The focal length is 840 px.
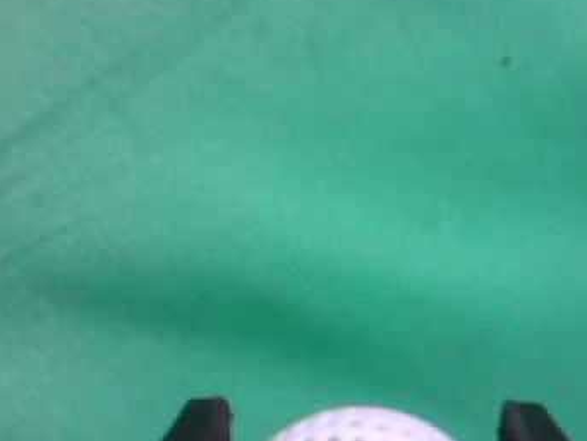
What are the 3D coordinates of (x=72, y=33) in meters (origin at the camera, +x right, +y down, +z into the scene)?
(-0.036, -0.031, 0.145)

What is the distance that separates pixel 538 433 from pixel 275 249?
56 mm

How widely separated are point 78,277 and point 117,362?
0.02 m

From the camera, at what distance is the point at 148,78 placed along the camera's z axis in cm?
14.4

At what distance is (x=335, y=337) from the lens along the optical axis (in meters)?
0.14

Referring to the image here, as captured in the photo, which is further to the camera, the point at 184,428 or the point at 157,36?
the point at 157,36

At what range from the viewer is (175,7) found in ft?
0.47

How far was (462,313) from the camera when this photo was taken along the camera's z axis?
140 mm

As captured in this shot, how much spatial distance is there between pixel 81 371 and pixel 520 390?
75 mm

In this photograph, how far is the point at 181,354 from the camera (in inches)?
5.76

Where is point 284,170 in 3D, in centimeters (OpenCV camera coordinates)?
(-0.2, -0.8, 14.2)

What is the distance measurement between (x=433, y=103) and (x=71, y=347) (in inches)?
2.93

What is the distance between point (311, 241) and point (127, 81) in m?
0.04

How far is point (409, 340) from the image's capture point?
0.463 feet

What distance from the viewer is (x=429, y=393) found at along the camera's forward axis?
0.463ft

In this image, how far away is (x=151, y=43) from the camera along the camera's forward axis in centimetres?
14.4

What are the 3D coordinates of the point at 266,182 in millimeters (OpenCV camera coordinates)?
(-4, -6, 143)

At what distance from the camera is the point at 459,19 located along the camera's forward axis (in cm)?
13.7

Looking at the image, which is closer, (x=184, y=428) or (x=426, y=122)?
(x=184, y=428)

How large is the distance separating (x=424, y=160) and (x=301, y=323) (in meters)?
0.04

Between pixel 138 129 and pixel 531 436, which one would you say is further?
pixel 138 129
